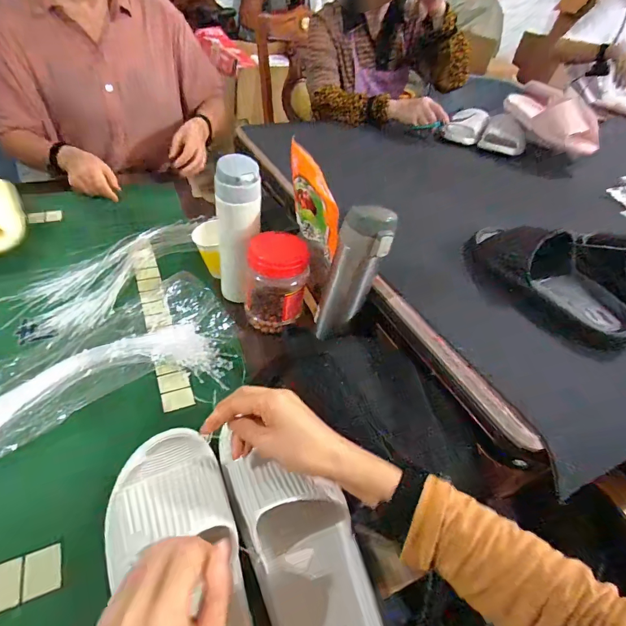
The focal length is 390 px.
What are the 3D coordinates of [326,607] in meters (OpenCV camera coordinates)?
(0.013, 0.267, 0.349)

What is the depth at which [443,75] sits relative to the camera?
41.95 inches

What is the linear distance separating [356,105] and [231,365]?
32.29 inches

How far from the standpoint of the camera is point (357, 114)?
1.036 m

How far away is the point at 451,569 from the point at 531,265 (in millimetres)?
410

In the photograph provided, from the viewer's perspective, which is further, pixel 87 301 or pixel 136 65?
pixel 136 65

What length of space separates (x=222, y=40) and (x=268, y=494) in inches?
93.20

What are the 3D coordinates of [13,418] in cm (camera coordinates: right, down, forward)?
(-33.7, 11.9, 43.3)

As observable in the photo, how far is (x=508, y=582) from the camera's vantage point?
29.5cm

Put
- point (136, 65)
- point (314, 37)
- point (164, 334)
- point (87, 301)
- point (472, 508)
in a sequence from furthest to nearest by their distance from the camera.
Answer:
point (314, 37), point (136, 65), point (87, 301), point (164, 334), point (472, 508)

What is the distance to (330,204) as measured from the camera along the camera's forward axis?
509mm

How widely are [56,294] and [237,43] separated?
198.2 cm

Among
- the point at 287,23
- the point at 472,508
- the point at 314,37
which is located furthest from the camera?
the point at 287,23

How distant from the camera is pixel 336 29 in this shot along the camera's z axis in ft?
3.452

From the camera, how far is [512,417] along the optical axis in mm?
405

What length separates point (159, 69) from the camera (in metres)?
0.908

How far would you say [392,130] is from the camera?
100.1cm

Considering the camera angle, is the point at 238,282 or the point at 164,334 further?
the point at 238,282

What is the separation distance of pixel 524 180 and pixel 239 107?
1.633m

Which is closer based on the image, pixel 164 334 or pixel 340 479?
pixel 340 479

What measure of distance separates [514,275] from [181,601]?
56.3 centimetres

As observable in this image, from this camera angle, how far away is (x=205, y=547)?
282 millimetres

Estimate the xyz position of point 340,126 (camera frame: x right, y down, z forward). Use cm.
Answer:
(7.9, -52.5, 108.9)
